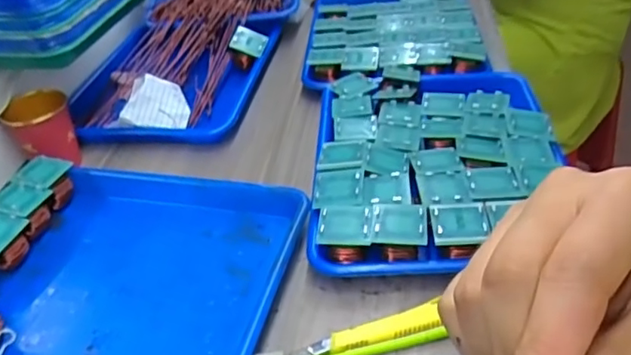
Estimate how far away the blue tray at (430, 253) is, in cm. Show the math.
Edge pixels: (314, 160), (564, 160)
Actual size ≈ 26.4 cm
Size in pixels = 564 − 314 = 250 px
Focal length ≈ 570 px
Depth = focal length × actual size / size in pixels = 570 × 26.4 / 250 = 60.2 cm
